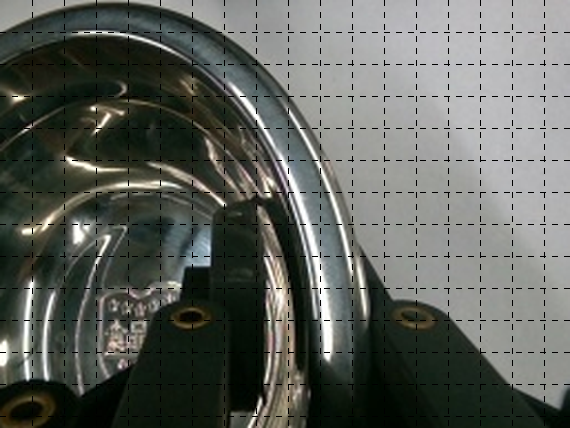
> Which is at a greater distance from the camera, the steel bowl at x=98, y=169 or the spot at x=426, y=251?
The steel bowl at x=98, y=169
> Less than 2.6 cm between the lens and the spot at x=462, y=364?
No
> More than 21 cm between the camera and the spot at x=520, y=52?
No
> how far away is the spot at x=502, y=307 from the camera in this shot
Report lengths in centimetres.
11.3 cm
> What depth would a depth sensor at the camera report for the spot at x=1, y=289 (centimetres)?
14.4 cm
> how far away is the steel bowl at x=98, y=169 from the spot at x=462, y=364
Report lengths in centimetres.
11.7 cm
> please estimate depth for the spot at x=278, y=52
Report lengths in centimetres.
14.7 cm
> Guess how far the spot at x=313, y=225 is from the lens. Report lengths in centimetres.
7.5 cm
